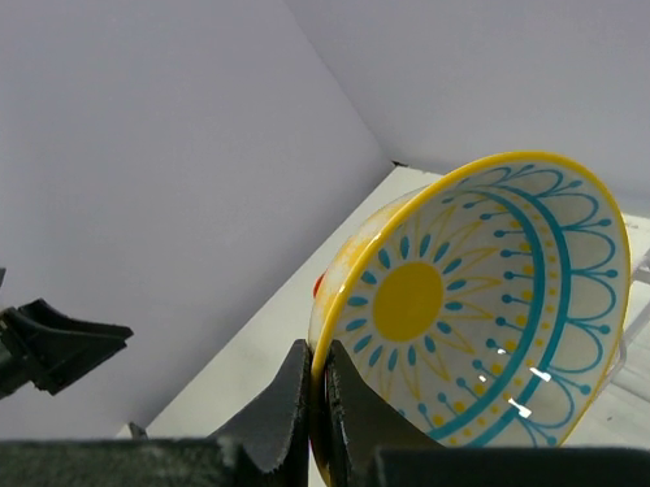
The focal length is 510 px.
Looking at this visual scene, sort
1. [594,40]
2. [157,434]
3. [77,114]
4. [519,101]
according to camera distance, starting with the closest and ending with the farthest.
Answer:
1. [594,40]
2. [519,101]
3. [77,114]
4. [157,434]

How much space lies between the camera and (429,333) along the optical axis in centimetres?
20.2

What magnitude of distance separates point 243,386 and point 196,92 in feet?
1.636

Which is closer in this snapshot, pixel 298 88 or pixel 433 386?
pixel 433 386

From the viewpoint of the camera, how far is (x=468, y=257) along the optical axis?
19.4 cm

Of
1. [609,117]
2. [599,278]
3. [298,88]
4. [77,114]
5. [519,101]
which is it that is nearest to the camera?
[599,278]

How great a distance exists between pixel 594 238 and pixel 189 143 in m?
0.801

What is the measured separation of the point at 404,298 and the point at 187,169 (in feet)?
2.522

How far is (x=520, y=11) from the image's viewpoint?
545 millimetres

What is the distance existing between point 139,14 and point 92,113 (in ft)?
0.558

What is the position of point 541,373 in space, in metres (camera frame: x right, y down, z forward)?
(0.085, 0.051, 0.198)

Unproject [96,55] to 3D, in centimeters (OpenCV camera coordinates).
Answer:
(-35.1, -28.9, 79.9)

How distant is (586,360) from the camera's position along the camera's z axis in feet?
0.621

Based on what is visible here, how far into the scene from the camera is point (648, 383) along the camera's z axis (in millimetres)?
457

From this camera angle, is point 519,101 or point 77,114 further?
point 77,114

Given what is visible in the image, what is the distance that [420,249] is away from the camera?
187 millimetres

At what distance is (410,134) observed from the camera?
0.923 metres

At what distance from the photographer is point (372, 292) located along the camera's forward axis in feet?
0.609

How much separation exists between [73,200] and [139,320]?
0.780ft

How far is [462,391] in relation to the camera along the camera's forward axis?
0.663ft

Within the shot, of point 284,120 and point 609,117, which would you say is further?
point 284,120

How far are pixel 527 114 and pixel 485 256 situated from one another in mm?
524

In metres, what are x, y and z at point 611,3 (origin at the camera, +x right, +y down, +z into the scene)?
(0.255, -0.214, 0.463)
